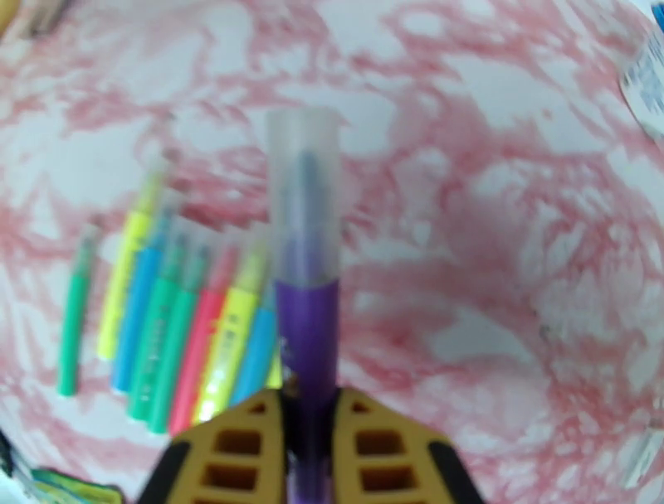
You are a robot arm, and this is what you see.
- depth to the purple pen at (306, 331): 2.9 inches
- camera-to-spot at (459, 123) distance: 7.1 inches
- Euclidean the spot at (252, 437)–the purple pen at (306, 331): 1.1 inches
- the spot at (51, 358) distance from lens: 7.6 inches
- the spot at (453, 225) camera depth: 6.8 inches
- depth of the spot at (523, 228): 6.6 inches
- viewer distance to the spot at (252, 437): 2.7 inches
